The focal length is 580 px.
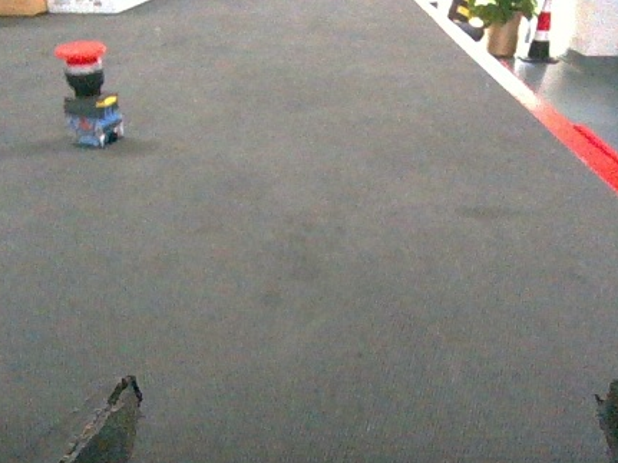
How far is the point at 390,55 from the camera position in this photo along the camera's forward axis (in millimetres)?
847

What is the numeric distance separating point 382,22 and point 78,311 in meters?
0.942

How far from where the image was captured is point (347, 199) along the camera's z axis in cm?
41.1

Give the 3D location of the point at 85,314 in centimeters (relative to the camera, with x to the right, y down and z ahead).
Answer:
(-11.4, 4.2, 29.3)

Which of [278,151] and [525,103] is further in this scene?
[525,103]

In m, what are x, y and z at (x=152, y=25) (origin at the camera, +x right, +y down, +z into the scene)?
(-0.283, -0.374, 1.069)

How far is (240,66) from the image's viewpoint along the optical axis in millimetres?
785

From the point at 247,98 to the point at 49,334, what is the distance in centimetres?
41.8

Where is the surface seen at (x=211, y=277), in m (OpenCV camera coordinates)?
(-0.054, 0.026, 0.321)

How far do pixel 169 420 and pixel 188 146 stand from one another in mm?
307

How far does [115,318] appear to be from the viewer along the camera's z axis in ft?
0.948

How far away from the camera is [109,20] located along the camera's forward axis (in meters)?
1.097

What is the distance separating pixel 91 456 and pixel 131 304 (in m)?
0.228

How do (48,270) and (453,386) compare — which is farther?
(48,270)

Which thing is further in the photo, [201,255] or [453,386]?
[201,255]

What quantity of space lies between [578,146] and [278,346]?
1.260 feet

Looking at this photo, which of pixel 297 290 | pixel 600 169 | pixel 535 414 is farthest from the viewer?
pixel 600 169

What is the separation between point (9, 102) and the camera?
0.614 m

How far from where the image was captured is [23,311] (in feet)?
0.966

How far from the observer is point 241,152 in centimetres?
49.2

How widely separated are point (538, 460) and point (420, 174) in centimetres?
26.7

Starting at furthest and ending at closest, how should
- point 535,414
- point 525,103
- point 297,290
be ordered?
point 525,103
point 297,290
point 535,414

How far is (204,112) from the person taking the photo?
1.931ft
